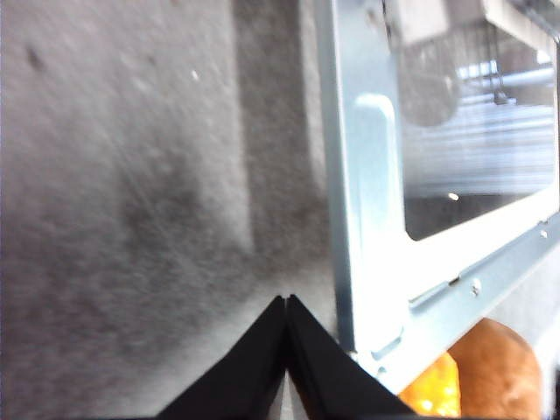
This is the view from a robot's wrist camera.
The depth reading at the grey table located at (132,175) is 0.107 m.
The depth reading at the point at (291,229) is 0.150 m.
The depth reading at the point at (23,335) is 0.089 m.
